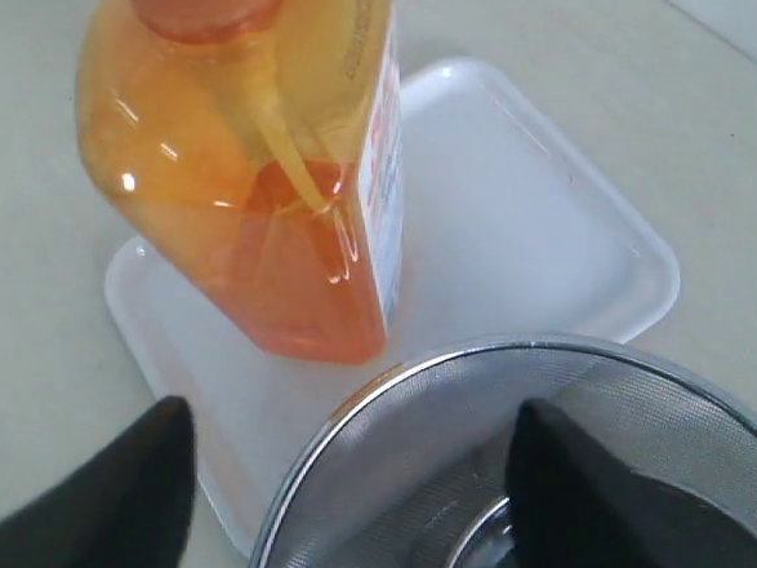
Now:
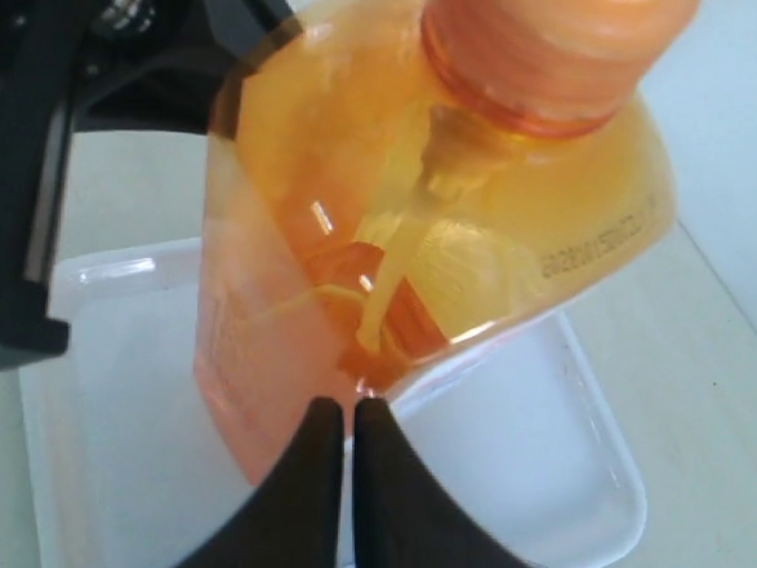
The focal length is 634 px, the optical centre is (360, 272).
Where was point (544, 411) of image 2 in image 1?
[560, 217]
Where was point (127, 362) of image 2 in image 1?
[200, 302]
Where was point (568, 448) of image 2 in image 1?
[590, 241]
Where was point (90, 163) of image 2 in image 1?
hidden
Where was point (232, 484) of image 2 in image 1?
[309, 363]
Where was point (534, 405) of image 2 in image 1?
[549, 216]
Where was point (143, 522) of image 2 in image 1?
[252, 409]
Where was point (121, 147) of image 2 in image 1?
hidden
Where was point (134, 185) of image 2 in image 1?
hidden
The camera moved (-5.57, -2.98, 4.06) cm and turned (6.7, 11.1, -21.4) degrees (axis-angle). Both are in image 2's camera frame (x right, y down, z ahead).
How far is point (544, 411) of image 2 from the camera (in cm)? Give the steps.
Same point in image 1: (560, 217)
Lens distortion: small
Without the rotation = (560, 217) rotated by (-6.7, -11.1, 21.4) degrees = (427, 342)
Parallax in x = 427 − 544 = -117 px
Pixels from centre = 427 − 360 = 67 px
Depth = (focal length × move right − pixels from centre × move ahead) ÷ parallax = (634 × (-5.57) − 67 × 4.06) ÷ (-117) = (-3531.38 − 272.02) ÷ (-117) = -3803.4 ÷ (-117) = 32.5 cm
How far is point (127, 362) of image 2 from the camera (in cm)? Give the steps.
Same point in image 1: (200, 302)
Lens distortion: small
Without the rotation = (200, 302) rotated by (-6.7, -11.1, 21.4) degrees = (48, 291)
Parallax in x = 48 − 127 = -79 px
Pixels from centre = 48 − 360 = -312 px
Depth = (focal length × move right − pixels from centre × move ahead) ÷ parallax = (634 × (-5.57) − (-312) × 4.06) ÷ (-79) = (-3531.38 − (-1266.72)) ÷ (-79) = -2264.66 ÷ (-79) = 28.7 cm
